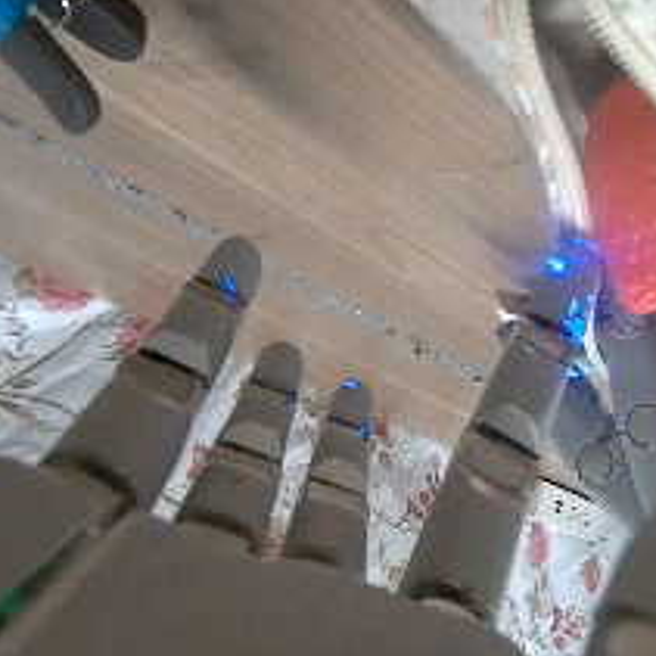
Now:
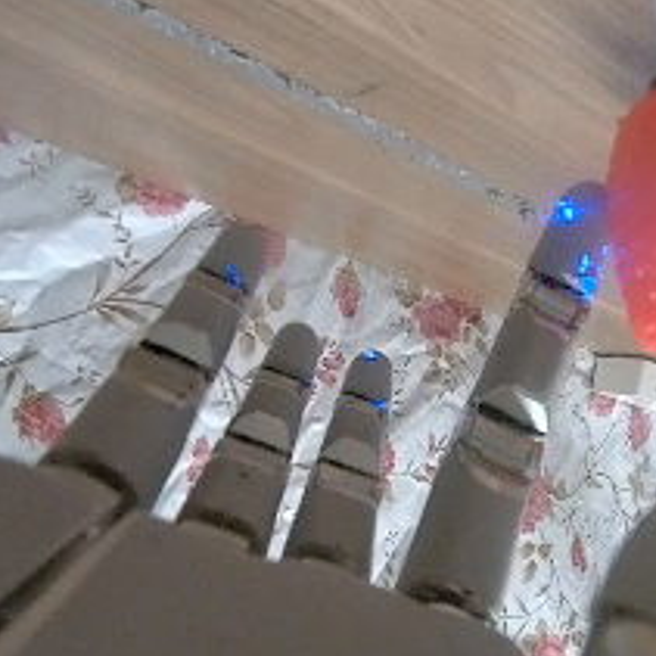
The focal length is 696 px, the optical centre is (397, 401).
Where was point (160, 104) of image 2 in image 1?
[60, 216]
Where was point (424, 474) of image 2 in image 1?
hidden
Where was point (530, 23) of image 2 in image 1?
[409, 209]
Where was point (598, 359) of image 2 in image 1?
hidden
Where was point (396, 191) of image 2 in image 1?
[297, 318]
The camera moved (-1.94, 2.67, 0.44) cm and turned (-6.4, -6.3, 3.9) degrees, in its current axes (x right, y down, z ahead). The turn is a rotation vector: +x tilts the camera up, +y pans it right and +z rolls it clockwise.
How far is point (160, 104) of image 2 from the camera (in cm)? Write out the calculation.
In image 1: (60, 216)
Lens distortion: small, but non-square pixels can throw off triangulation
Depth ≈ 38.5 cm
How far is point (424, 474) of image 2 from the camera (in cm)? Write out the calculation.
In image 1: hidden, so can't triangulate
Depth ≈ 67.9 cm
